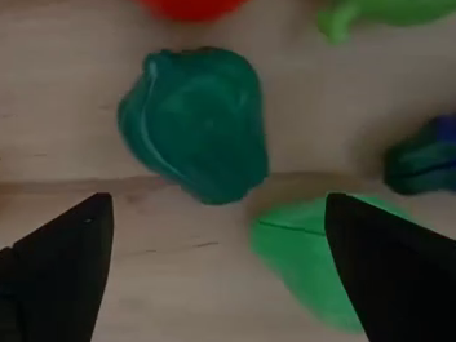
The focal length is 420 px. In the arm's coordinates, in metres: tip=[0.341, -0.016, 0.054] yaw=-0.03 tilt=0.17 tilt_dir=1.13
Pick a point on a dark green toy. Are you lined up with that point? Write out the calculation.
Dark green toy: at (196, 120)
Going straight down, the gripper lands at: (208, 185)
Gap right in the picture ≈ -0.005 m
Gap up in the picture ≈ 0.022 m
Picture right, in the arm's axes = (cos(yaw), sin(yaw)) = (cos(-0.03), sin(-0.03)) = (1.000, -0.030)
Picture up, in the arm's axes = (-sin(yaw), cos(yaw)) = (0.030, 1.000)
Move = gap right × picture right + gap up × picture up = -0.005 × (1.000, -0.030) + 0.022 × (0.030, 1.000) = (-0.004, 0.022) m
Goal = tip + move = (0.341, -0.016) + (-0.004, 0.022) = (0.337, 0.006) m
Length of the move = √((-0.004)² + 0.022²) = 0.022 m
Lined up (within 0.02 m)? 0.022 ≥ 0.02, so no
